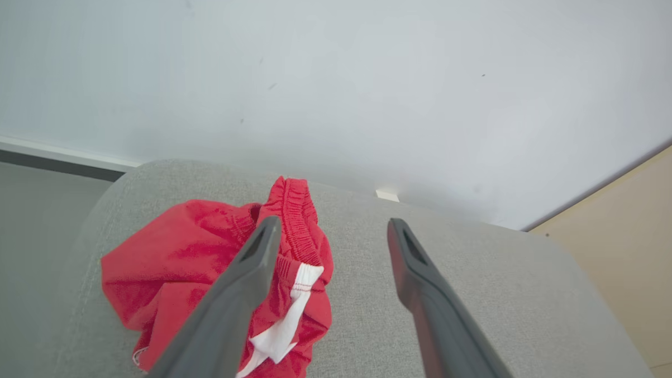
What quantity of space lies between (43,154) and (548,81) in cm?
95.1

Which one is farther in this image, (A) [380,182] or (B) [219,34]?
(A) [380,182]

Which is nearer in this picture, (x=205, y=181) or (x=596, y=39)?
(x=205, y=181)

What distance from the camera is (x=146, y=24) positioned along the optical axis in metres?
0.38

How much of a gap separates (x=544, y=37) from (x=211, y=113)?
57.2cm

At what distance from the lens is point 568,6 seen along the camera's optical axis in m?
0.41

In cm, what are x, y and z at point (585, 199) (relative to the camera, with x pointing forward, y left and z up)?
(80.8, -76.5, -3.1)

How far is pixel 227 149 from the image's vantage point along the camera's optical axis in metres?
0.56

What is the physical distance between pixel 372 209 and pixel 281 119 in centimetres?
26.4

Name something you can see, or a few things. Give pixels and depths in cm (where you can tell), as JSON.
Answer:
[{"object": "clothing", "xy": [186, 258]}, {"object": "seat", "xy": [482, 247], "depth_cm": 42.6}]

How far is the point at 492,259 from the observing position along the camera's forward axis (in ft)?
1.35

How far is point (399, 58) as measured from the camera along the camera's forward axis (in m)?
0.45

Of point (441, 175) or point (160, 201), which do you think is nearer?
point (160, 201)

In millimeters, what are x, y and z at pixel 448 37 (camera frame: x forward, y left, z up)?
(434, -175, 235)

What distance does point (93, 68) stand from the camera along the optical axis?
0.41m

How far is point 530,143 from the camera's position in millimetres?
613

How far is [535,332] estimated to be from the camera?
33.8 cm

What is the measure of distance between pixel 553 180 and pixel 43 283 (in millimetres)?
1130
